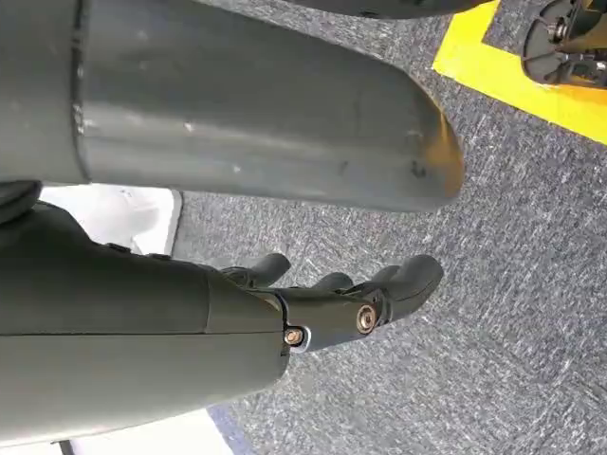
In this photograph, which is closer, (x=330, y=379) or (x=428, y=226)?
(x=428, y=226)

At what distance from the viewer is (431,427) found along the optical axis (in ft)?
2.098

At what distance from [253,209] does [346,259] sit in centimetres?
29.4

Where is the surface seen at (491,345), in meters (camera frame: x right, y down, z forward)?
(0.264, 0.166, 0.558)

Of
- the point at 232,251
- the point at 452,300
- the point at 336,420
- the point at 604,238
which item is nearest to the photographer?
the point at 604,238

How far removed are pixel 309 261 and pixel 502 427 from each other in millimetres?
436

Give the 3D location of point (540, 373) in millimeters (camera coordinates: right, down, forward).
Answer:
(308, 190, 512)

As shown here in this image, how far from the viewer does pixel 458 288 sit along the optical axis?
1.935 ft

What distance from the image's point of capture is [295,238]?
0.853 m

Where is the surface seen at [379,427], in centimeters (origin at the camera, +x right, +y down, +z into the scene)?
(13.7, 35.8, 72.0)

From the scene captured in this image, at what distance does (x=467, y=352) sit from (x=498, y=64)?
40.3 cm

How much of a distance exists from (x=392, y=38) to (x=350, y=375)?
1.946 feet

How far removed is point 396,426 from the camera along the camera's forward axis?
27.17 inches

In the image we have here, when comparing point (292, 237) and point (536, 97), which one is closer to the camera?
point (536, 97)

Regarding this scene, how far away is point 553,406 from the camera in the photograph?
503 millimetres

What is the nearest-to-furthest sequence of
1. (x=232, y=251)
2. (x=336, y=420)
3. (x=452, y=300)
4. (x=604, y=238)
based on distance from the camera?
(x=604, y=238)
(x=452, y=300)
(x=336, y=420)
(x=232, y=251)

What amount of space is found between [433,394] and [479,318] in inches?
6.12

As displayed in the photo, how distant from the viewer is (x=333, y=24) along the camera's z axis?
72.9 cm

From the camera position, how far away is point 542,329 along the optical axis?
507 mm

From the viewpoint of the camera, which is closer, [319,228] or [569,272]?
[569,272]

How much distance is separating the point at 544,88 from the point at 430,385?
0.458 m

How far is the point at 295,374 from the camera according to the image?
882 millimetres

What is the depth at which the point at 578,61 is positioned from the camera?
430 millimetres
